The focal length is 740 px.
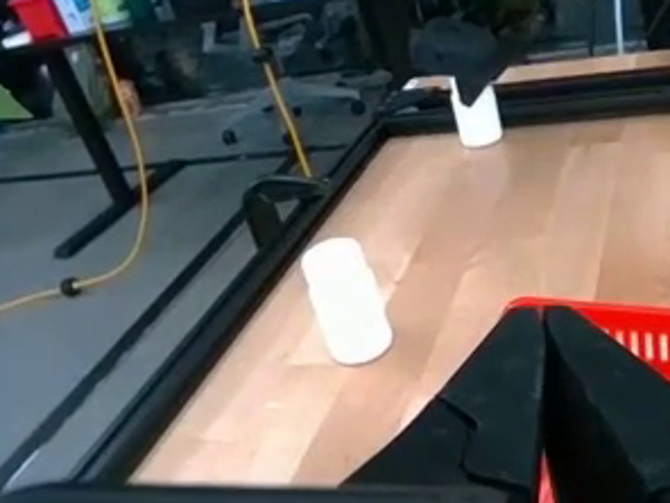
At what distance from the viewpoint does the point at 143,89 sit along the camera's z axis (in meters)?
3.891

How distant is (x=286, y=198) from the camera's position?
0.669 meters

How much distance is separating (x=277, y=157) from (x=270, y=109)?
0.483m

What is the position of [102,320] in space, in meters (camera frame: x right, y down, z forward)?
(-0.723, 0.216, 2.486)

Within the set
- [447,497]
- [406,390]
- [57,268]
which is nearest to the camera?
[447,497]

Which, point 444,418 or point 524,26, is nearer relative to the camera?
point 444,418

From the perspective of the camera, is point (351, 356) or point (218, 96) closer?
point (351, 356)

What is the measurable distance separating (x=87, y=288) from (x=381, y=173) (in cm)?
221.3

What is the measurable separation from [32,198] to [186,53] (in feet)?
3.305

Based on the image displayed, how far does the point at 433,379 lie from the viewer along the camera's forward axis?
1.419 feet

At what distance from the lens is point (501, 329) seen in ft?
0.312

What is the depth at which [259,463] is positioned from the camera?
1.375 feet

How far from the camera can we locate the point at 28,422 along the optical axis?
211.7 centimetres

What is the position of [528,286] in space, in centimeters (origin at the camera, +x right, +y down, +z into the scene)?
(13.0, 2.4, 48.0)

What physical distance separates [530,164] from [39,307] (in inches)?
94.18

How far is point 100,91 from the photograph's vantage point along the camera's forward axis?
3.645 metres

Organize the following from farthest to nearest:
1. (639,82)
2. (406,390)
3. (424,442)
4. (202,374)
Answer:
(639,82), (202,374), (406,390), (424,442)

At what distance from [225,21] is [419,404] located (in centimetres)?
226.5

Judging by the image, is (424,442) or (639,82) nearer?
(424,442)

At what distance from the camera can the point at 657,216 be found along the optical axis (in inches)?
19.82

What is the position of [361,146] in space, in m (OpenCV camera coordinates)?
(0.028, -0.106, 0.739)

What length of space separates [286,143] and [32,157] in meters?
1.697

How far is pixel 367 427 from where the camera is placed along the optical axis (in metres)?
0.417
